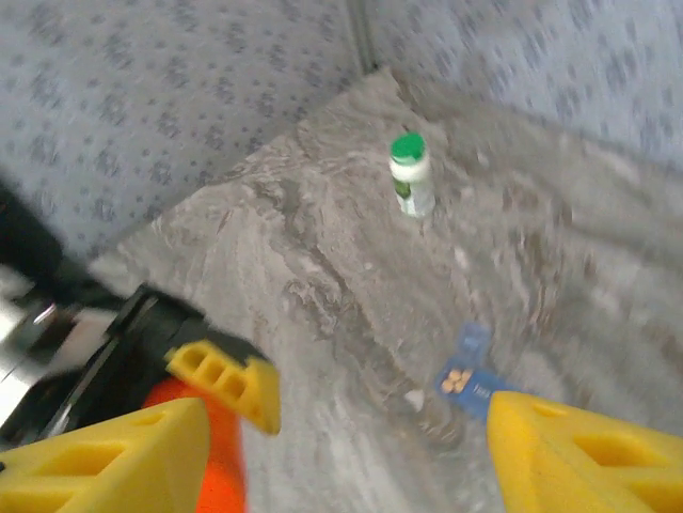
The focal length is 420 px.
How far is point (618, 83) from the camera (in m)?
0.499
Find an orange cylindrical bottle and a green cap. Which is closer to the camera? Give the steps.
Orange cylindrical bottle: pixel (224, 472), depth: about 18.8 cm
Green cap: pixel (409, 146), depth: about 48.9 cm
Depths: 18.8 < 48.9
Closer: orange cylindrical bottle
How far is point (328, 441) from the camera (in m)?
0.414
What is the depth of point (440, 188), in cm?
58.4
